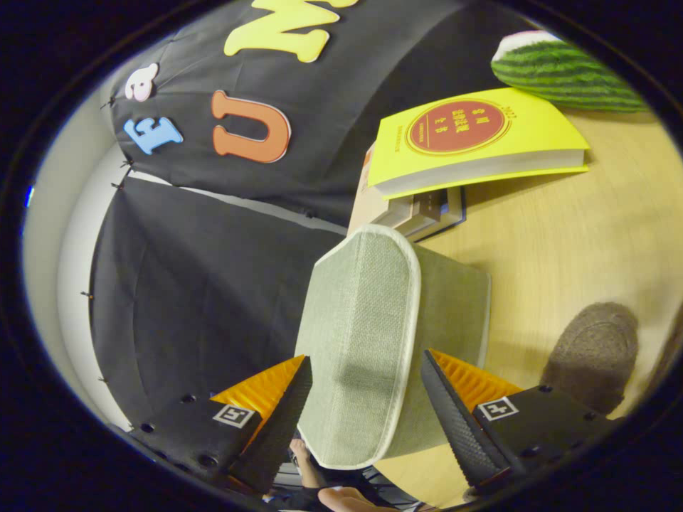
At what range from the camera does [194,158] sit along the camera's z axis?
0.752 m

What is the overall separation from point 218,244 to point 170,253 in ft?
0.923

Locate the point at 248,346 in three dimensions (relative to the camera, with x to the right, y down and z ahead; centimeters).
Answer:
(-44.6, 48.3, 93.4)

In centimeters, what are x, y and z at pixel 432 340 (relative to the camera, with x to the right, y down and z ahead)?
(7.3, 7.9, 16.4)

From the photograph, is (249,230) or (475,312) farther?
(249,230)

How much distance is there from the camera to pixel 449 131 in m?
0.222

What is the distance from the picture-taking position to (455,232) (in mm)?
318

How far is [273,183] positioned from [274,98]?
45.1 cm

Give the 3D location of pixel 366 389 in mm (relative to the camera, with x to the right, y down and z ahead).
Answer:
(16, 110, 138)

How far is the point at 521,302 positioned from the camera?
0.179 m

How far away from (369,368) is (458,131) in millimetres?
301

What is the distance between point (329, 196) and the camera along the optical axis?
87.6 centimetres

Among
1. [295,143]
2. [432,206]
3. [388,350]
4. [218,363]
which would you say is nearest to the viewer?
[388,350]

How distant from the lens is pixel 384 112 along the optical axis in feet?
1.450

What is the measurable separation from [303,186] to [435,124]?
66.9 centimetres

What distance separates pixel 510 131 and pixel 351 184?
64.0cm

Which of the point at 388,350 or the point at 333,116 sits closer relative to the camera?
the point at 388,350

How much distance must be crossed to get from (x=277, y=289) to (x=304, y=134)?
0.733 m

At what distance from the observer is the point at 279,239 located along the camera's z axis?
101.9 centimetres

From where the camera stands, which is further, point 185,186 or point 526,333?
point 185,186

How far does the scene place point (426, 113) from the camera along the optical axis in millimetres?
265

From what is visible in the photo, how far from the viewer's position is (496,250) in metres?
0.235

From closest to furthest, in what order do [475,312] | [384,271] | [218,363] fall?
[384,271]
[475,312]
[218,363]
